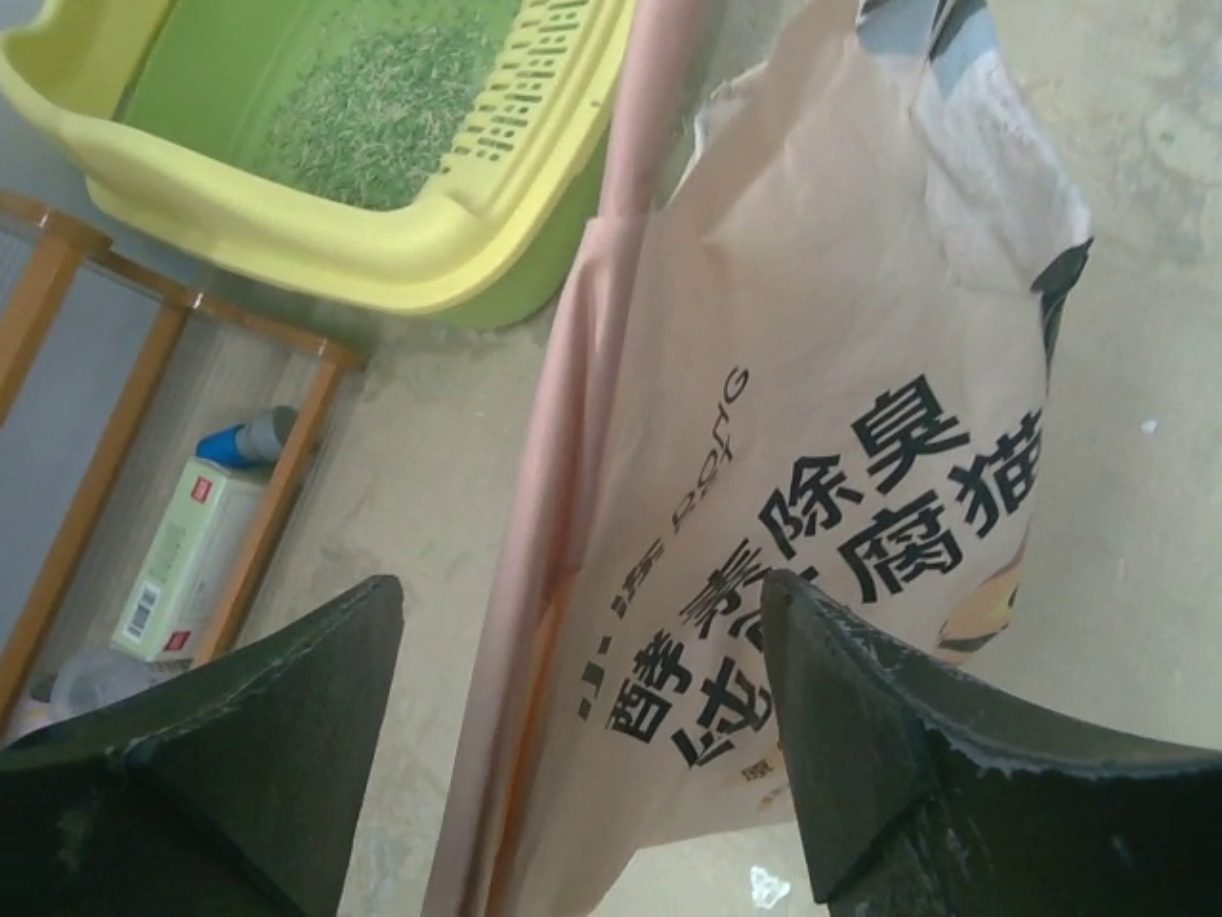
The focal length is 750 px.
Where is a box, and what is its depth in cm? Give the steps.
Pixel: (201, 533)
Edge pixels: (146, 659), (229, 470)
Span in the image = √((229 − 146)² + (659 − 470)²) = 206 px
Physical span ≈ 11.4 cm
Distance from the camera = focal length × physical span / span in the image = 750 × 11.4 / 206 = 41.5 cm
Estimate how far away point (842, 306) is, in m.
0.14
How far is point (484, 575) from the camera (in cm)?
40.4
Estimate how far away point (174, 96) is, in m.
0.51
